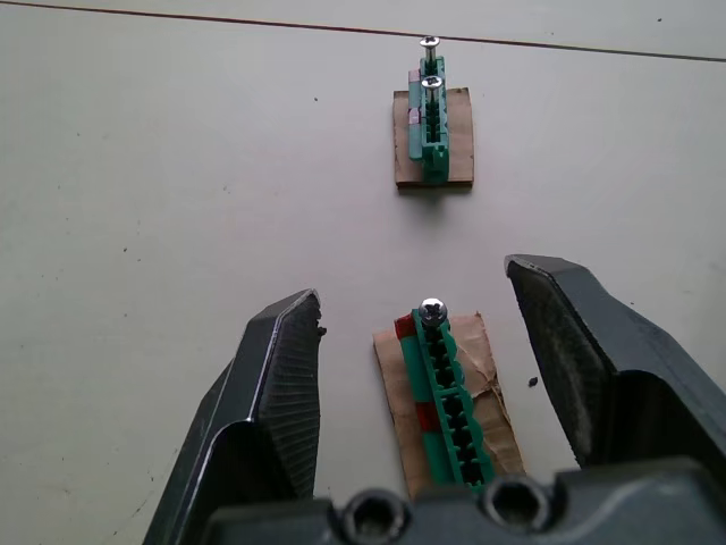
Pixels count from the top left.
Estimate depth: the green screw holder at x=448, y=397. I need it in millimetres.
About 113 millimetres

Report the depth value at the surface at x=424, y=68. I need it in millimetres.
About 163 millimetres

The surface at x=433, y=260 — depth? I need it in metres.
About 0.151 metres

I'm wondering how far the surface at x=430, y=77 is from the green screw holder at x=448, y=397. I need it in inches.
About 4.3 inches

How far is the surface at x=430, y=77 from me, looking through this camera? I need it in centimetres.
About 15.7 centimetres

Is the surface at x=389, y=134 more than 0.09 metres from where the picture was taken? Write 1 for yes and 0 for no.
1

